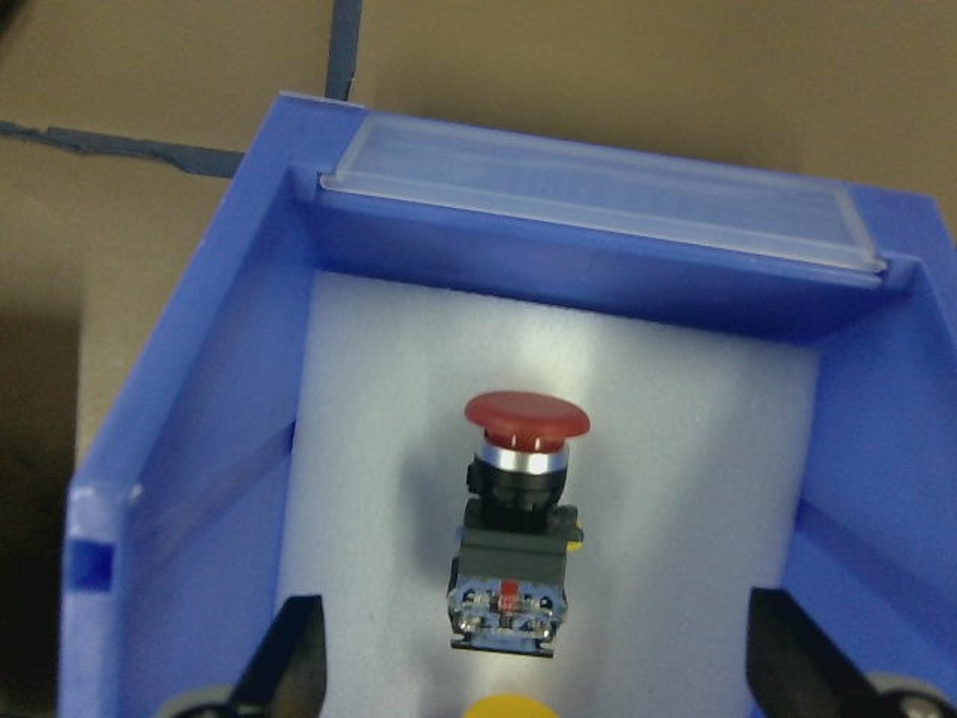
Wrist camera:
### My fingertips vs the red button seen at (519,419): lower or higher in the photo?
lower

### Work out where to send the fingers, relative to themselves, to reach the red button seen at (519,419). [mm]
1 millimetre to the left / 37 millimetres up / 44 millimetres forward

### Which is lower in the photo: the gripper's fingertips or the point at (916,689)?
the point at (916,689)

